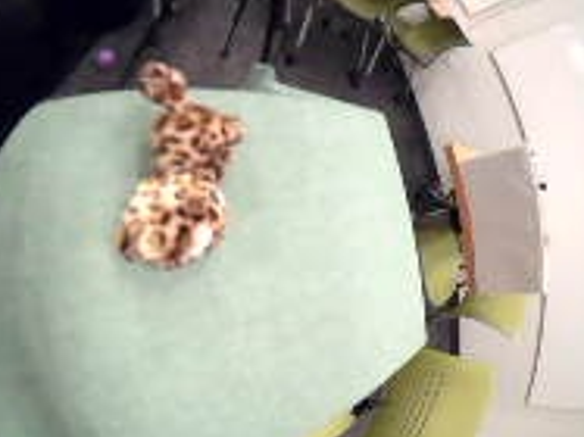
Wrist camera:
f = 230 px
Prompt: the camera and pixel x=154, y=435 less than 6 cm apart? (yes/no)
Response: No.

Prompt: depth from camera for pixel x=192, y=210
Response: Roughly 15.8 cm.

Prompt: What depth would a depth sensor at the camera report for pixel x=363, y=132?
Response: Roughly 35.5 cm.

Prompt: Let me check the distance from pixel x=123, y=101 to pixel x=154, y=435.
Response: Roughly 31.1 cm.

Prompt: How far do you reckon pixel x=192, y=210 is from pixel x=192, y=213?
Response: Roughly 0.2 cm.

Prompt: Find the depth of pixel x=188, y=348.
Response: Roughly 17.8 cm.

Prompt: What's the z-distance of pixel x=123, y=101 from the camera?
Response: Roughly 17.2 cm.

